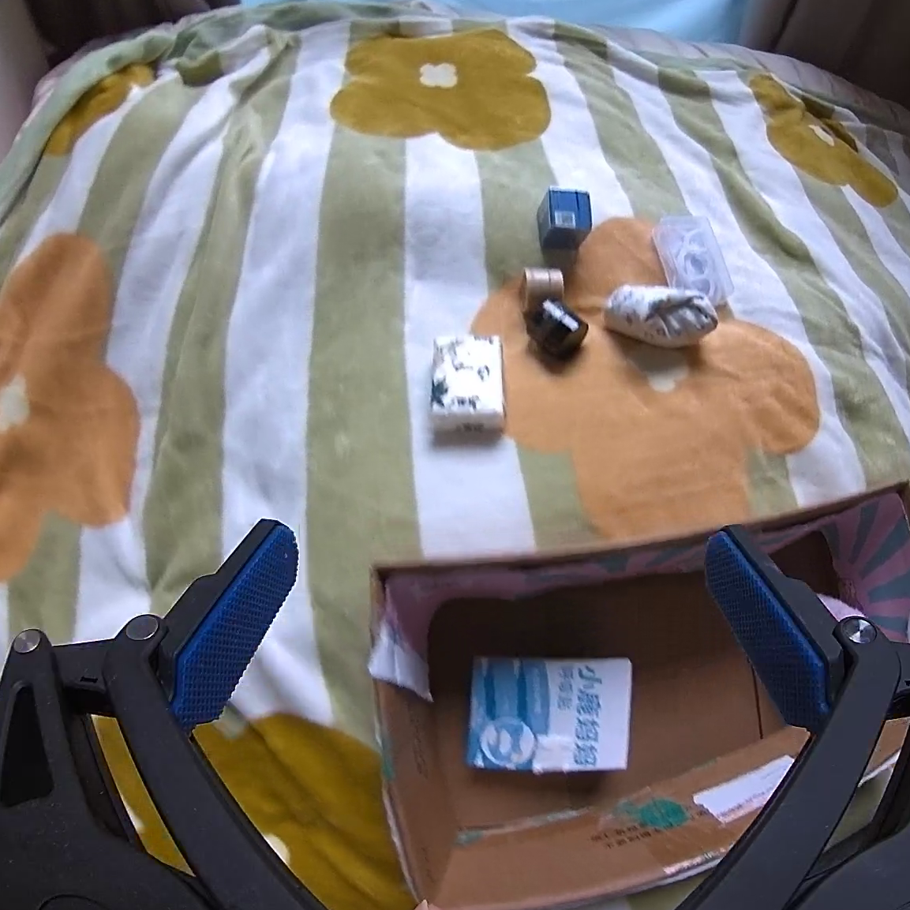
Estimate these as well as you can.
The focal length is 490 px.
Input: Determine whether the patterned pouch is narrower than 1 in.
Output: No
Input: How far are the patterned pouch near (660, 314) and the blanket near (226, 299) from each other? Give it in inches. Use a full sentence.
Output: Measured in 3D, the distance from the patterned pouch to the blanket is 12.9 in.
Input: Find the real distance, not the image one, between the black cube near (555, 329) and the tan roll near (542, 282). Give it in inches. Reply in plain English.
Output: Straight-line distance, the black cube to the tan roll: 1.6 in.
